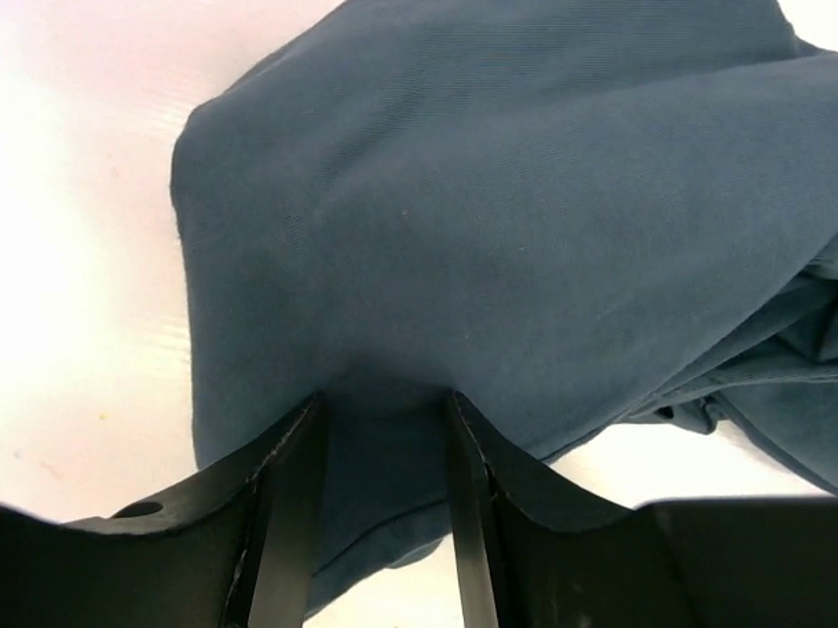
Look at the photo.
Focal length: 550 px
In order to align with the cloth at (556, 210), should the arm translate left or right?
right
Given the gripper's current pointing direction, how far ahead of the fingertips is the cloth at (556, 210)? Don't use digits.
three centimetres
